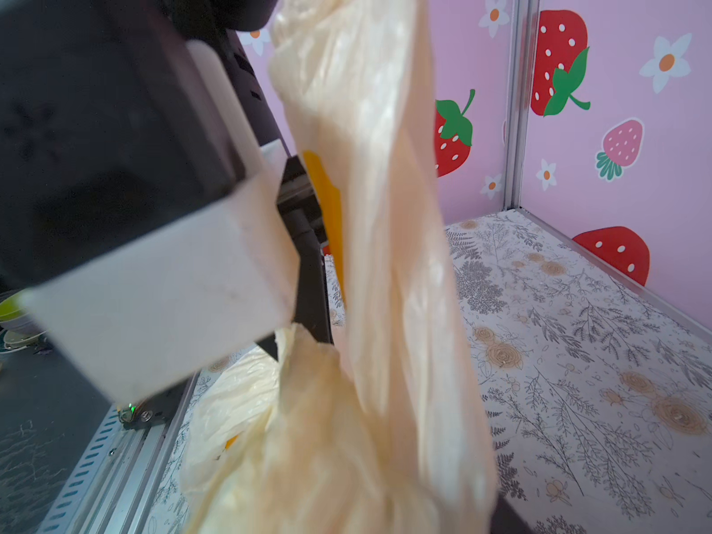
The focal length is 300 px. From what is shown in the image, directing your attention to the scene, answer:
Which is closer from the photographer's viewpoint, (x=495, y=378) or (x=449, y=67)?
(x=495, y=378)

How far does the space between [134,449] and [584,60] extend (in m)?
0.91

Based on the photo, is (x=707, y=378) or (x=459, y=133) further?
(x=459, y=133)

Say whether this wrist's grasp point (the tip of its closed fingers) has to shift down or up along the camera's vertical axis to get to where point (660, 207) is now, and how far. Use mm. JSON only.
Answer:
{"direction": "up", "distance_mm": 132}

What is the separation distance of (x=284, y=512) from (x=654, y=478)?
1.300ft

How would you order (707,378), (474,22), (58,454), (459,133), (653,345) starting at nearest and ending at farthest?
(707,378) < (653,345) < (58,454) < (474,22) < (459,133)

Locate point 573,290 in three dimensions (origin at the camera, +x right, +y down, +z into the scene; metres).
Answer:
(0.356, 0.036, 0.489)

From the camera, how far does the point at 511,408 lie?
362 millimetres

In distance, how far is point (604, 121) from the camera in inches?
19.47

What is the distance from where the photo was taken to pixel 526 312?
473 millimetres

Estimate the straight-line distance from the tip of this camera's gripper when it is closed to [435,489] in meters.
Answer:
0.03

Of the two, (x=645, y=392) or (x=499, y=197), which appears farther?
(x=499, y=197)

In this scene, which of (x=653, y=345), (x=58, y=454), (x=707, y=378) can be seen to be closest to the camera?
(x=707, y=378)

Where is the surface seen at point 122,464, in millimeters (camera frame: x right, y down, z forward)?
(-311, 245, 401)

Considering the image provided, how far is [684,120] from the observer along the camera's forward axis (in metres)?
0.39

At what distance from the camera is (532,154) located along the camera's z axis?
0.68 m

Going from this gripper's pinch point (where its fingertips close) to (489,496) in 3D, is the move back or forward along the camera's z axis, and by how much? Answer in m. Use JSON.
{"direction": "back", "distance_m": 0.033}

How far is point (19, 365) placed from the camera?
1.996 ft

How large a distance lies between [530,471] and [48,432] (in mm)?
672

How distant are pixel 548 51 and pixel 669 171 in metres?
0.32

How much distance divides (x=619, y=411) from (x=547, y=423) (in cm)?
8.0

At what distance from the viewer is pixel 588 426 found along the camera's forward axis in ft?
1.09

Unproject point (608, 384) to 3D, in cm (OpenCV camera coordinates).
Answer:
(30.3, 13.2, 36.1)

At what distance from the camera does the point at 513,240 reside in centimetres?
63.2

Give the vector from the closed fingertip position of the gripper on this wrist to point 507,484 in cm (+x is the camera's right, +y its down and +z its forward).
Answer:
(15.4, 15.6, 20.9)

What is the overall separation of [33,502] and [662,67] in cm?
97.9

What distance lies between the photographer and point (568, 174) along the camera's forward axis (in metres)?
0.59
